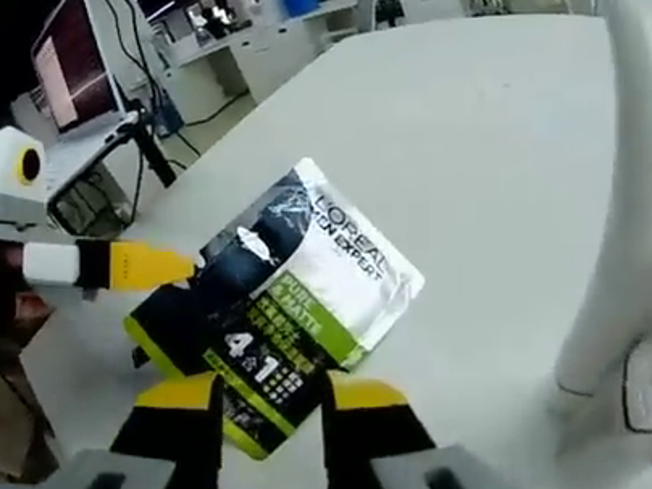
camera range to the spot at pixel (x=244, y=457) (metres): 0.171
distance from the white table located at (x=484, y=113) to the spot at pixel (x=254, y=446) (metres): 0.404
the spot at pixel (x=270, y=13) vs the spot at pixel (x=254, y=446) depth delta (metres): 2.171
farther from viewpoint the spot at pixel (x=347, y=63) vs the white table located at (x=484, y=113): spot at pixel (x=347, y=63)
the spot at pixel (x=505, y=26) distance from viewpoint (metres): 0.616
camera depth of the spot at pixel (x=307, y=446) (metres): 0.169
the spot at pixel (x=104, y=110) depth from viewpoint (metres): 0.404
